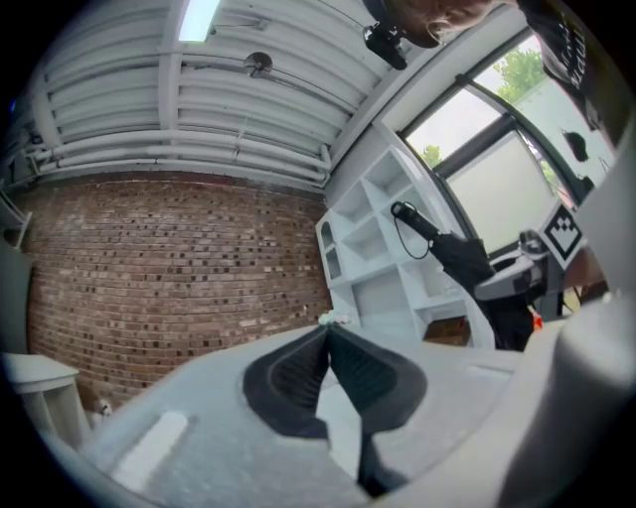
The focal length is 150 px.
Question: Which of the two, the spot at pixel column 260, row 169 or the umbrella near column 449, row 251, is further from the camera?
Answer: the spot at pixel column 260, row 169

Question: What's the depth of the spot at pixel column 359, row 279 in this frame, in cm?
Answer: 107.1 cm

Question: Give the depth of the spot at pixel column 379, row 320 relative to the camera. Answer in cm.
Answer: 110.1 cm

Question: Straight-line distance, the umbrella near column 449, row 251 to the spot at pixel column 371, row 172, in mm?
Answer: 877 mm

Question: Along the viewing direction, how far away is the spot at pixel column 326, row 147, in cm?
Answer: 153.3 cm

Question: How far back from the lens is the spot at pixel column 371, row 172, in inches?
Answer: 35.1 in

